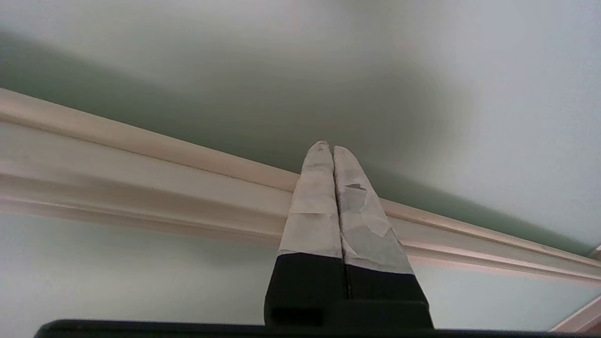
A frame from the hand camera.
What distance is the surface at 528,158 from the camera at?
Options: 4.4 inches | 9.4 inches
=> 9.4 inches
